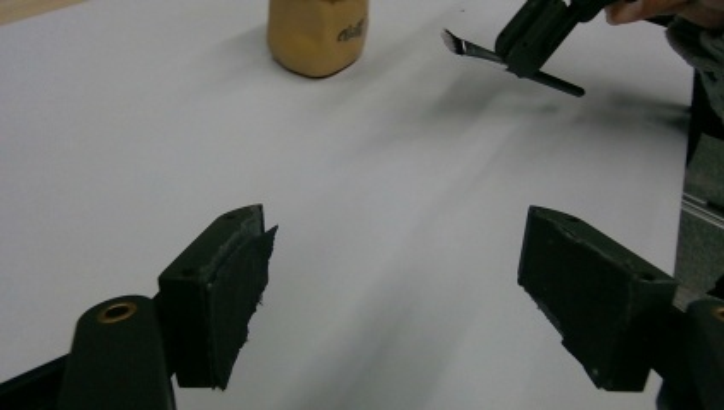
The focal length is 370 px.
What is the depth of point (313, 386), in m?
0.161
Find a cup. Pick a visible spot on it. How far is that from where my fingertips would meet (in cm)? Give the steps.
Where the fingertips would meet: pixel (393, 229), depth ≈ 11.4 cm
Cup: pixel (315, 38), depth ≈ 27.1 cm
Forward = object depth − fingertip depth = 27.1 − 11.4 = 15.7 cm
Right of the fingertips ≈ -4.4 cm
Down from the fingertips ≈ -13.0 cm
Distance = √(forward² + right² + down²) = √(15.7² + (-4.4)² + (-13.0)²) = 20.9 cm
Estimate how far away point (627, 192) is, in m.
0.259
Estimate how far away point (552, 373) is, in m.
0.176
